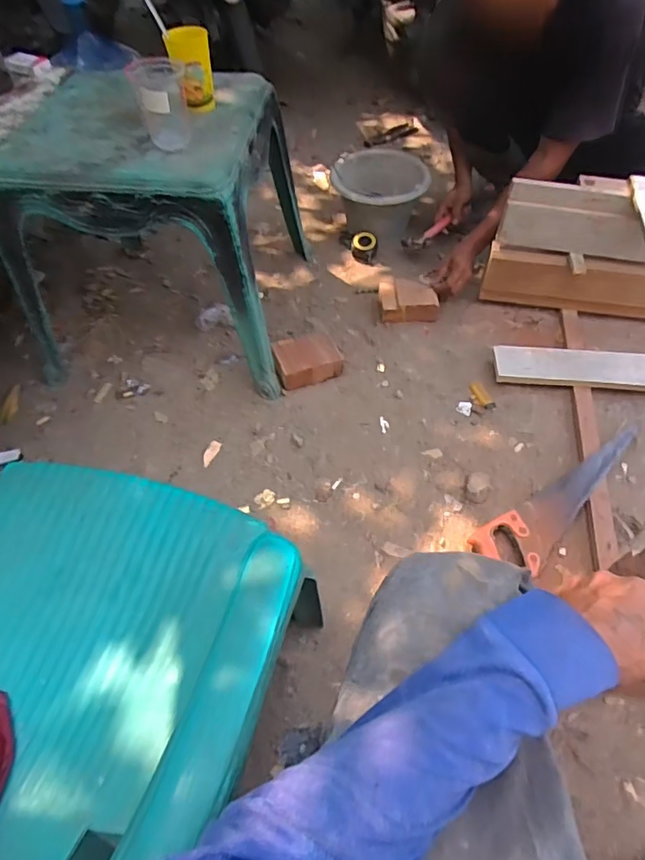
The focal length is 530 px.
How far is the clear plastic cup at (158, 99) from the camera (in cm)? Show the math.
Endpoints: (147, 57), (180, 150)
True size ≈ 15.5 cm
Size in the image = √((180 - 147)² + (150 - 57)²) = 99 px
Depth = focal length × true size / size in the image = 530 × 15.5 / 99 = 83.0 cm
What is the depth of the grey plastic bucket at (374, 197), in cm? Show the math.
Endpoints: (330, 182), (431, 182)
True size ≈ 27.1 cm
Size in the image = 431 - 330 = 101 px
Depth = focal length × true size / size in the image = 530 × 27.1 / 101 = 142.2 cm
